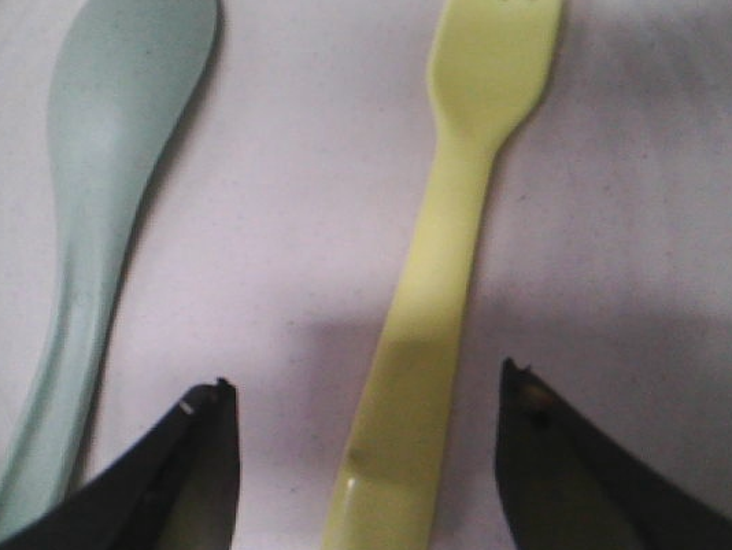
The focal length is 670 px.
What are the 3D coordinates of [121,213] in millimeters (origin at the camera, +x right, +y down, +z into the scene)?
(-55, -14, 151)

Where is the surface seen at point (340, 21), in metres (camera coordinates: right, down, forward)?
(-0.006, -0.059, 0.154)

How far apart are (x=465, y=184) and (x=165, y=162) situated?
0.071 m

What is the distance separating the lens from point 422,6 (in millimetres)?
152

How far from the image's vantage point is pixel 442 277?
0.146m

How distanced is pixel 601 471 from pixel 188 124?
11.8 centimetres

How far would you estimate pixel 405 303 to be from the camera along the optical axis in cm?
14.7

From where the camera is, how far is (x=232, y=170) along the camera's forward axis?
0.157m

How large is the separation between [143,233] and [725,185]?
129 mm

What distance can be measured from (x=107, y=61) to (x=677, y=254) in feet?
0.424

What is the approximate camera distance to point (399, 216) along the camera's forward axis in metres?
0.153

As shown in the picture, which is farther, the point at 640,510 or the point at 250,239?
the point at 250,239

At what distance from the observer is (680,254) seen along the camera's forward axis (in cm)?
14.5

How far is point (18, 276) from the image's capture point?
16.2cm

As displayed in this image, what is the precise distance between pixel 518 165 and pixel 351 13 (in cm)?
5.2

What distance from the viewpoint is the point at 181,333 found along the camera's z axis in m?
0.158

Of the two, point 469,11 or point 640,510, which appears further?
point 469,11

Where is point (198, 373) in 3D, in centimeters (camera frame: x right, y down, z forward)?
(-3.9, 2.3, 15.8)

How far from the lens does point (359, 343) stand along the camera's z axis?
155 mm

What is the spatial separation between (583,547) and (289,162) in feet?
0.340
